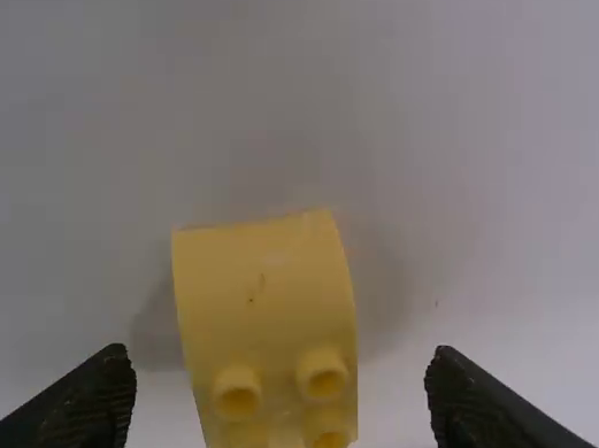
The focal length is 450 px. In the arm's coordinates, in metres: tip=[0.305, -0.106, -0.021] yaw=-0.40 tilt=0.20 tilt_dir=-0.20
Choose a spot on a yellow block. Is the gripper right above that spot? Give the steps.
Yellow block: pixel (265, 295)
Spot straight below the gripper: (278, 370)
Gap right in the picture ≈ -0.004 m
Gap up in the picture ≈ 0.024 m
Picture right, in the arm's axes = (cos(yaw), sin(yaw)) = (cos(-0.40), sin(-0.40)) = (0.921, -0.389)
Picture up, in the arm's axes = (-sin(yaw), cos(yaw)) = (0.389, 0.921)
Move = gap right · picture right + gap up · picture up = -0.004 · (0.921, -0.389) + 0.024 · (0.389, 0.921) = (0.006, 0.024) m
Target = tip + move = (0.305, -0.106) + (0.006, 0.024) = (0.311, -0.082) m
Distance to move = √(0.006² + 0.024²) = 0.025 m
Lined up (within 0.02 m)? 0.025 ≥ 0.02, so no
